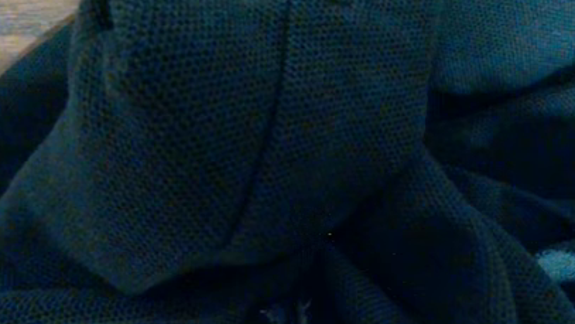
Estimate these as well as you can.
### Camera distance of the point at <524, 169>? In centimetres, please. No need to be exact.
11 centimetres

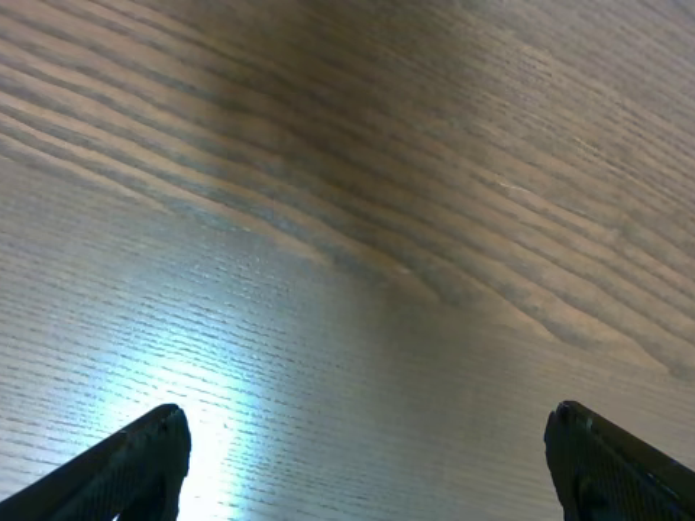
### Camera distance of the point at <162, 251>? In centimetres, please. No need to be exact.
22 centimetres

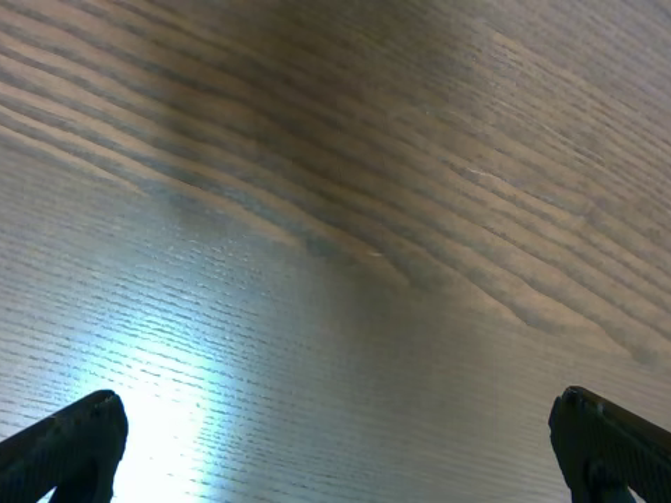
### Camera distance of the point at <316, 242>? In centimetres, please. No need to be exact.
23 centimetres

